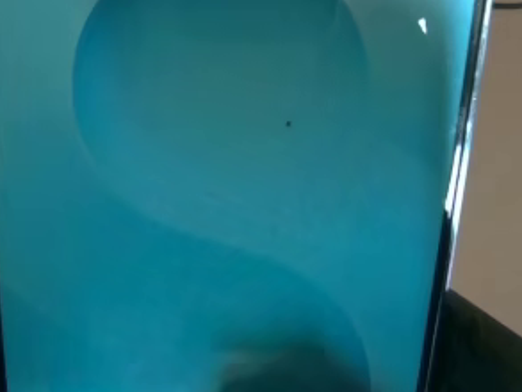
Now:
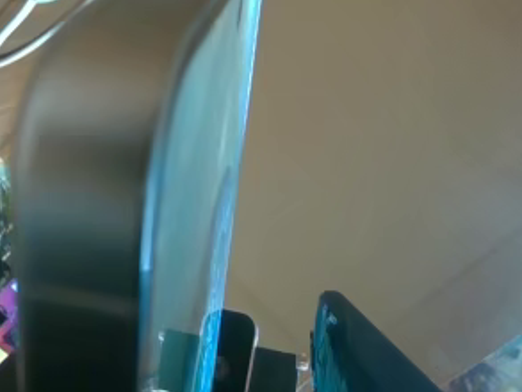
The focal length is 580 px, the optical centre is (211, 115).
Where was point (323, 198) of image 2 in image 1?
out of view
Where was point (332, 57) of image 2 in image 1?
out of view
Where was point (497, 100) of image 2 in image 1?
out of view
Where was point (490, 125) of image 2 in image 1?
out of view
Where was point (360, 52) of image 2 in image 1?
out of view
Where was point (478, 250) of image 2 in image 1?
out of view
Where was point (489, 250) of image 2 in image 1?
out of view
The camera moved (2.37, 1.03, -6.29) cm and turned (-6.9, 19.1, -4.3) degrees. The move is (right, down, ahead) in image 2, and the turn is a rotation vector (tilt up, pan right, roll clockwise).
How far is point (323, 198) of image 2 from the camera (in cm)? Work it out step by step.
Match in image 1: out of view, so can't triangulate
Depth ≈ 90.7 cm
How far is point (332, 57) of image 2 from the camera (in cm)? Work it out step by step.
Match in image 1: out of view, so can't triangulate
Depth ≈ 85.5 cm
